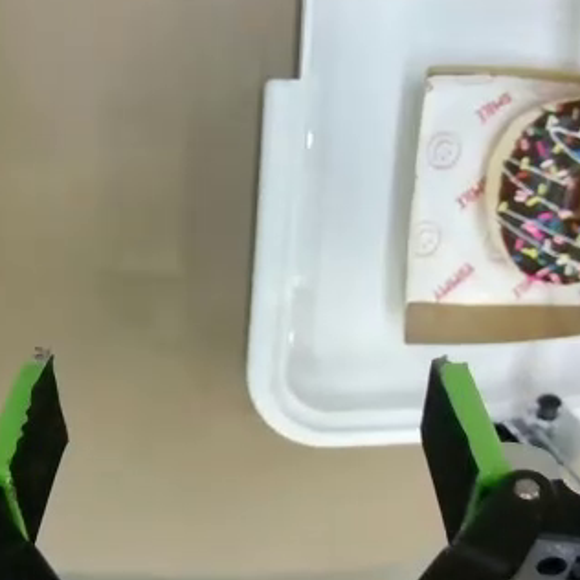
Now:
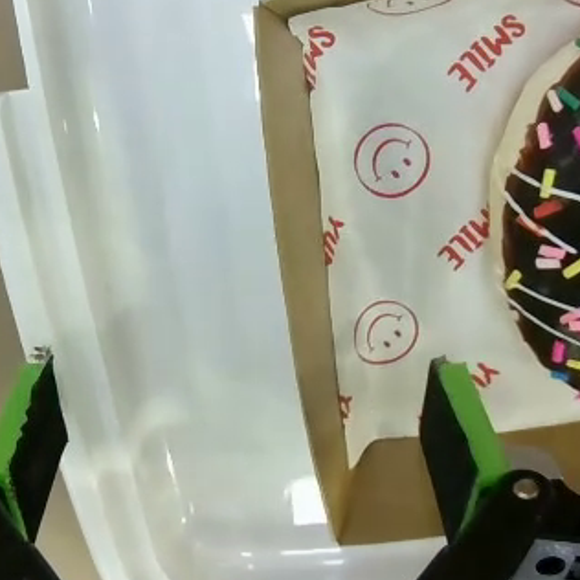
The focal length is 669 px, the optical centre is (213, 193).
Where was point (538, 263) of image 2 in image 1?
[515, 198]
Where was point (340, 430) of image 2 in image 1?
[402, 288]
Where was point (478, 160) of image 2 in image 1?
[480, 156]
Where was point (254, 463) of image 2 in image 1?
[342, 313]
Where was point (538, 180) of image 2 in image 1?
[519, 162]
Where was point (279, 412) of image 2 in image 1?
[364, 280]
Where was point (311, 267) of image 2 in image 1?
[403, 195]
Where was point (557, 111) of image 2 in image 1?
[530, 135]
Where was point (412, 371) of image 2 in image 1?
[434, 262]
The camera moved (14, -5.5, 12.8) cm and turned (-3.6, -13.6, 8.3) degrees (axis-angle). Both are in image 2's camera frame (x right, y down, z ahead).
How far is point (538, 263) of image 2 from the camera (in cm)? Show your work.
In image 1: (515, 198)
Lens distortion: too large to triangulate
Depth ≈ 12.4 cm
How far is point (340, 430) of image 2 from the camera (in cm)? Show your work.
In image 1: (402, 288)
Lens distortion: too large to triangulate
Depth ≈ 17.5 cm
